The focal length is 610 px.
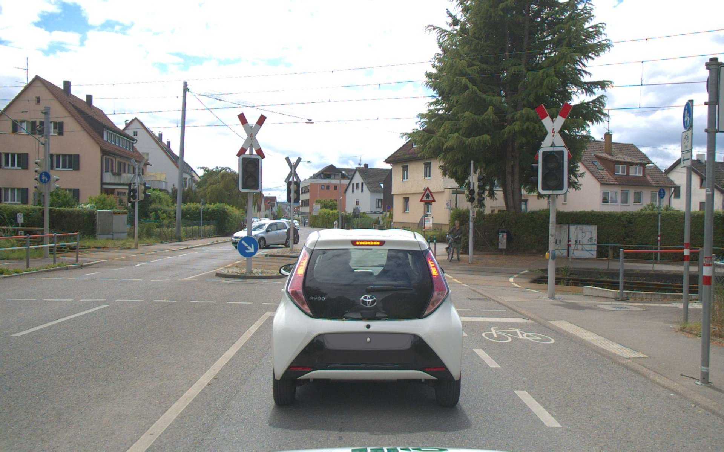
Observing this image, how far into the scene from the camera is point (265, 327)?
8.84m

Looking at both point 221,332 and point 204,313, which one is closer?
point 221,332

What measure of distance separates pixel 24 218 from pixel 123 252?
5125 mm

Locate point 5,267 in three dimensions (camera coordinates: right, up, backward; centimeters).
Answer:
(-1092, -130, -1835)

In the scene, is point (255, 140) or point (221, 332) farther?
point (255, 140)

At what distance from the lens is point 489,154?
26248mm

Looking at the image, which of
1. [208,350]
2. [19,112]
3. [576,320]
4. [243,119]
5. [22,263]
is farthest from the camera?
[19,112]

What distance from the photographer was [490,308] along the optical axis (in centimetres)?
1199

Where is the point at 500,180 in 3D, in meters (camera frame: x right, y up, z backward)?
(6.99, 2.11, -31.94)

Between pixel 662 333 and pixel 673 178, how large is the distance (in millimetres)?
70382

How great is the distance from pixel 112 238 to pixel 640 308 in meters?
28.9

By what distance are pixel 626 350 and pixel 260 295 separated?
7.81m

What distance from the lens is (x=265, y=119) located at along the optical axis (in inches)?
681

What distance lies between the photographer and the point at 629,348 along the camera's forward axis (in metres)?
7.76

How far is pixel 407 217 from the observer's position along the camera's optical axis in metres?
56.2

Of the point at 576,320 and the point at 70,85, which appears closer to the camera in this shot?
the point at 576,320

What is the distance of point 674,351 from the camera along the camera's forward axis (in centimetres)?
758

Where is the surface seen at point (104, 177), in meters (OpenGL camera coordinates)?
(-23.40, 3.80, -54.00)

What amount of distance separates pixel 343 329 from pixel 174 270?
1608 centimetres

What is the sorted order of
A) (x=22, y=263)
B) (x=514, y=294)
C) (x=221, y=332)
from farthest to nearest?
(x=22, y=263) > (x=514, y=294) > (x=221, y=332)

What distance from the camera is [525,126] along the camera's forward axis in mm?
24554

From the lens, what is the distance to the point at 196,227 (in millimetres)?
46882

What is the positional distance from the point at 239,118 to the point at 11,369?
11128 mm
